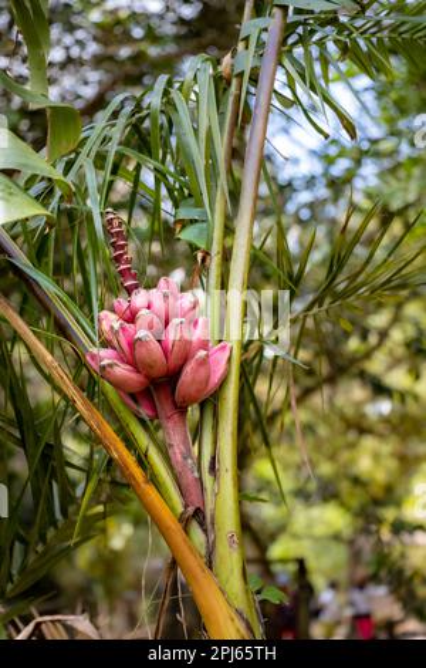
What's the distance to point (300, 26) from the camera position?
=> About 1822 millimeters from the camera.
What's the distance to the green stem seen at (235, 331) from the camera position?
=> About 1501 millimeters from the camera.
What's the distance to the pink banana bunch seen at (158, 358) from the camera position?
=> About 1439 millimeters from the camera.
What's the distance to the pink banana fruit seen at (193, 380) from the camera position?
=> About 1443 millimeters from the camera.
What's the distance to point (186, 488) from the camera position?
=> About 1433 millimeters from the camera.
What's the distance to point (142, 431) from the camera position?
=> About 1469 millimeters from the camera.
